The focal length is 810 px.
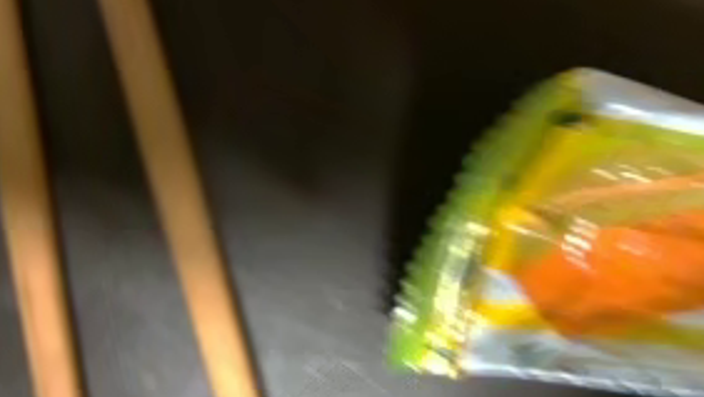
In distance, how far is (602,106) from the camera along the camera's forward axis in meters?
0.11

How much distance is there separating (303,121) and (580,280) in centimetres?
4.9

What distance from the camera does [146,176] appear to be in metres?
0.13

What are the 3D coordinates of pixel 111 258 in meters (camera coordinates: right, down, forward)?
(-0.039, 0.010, 0.129)

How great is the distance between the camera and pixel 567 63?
5.07 inches

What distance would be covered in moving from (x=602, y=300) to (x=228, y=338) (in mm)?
59

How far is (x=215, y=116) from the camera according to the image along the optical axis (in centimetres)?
12.6

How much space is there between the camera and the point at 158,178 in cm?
12.7

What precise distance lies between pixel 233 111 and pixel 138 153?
1.7 centimetres

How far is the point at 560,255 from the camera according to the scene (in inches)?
4.95

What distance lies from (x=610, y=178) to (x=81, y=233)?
8.1cm

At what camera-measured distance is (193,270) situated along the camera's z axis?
5.15 inches

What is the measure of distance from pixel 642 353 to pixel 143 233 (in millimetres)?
79

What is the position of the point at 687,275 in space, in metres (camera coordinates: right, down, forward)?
(0.051, 0.012, 0.130)

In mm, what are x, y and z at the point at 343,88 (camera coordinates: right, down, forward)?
(-2, -17, 127)

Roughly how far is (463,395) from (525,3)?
0.07m

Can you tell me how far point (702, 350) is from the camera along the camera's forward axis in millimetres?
128

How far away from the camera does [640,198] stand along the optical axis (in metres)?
0.12
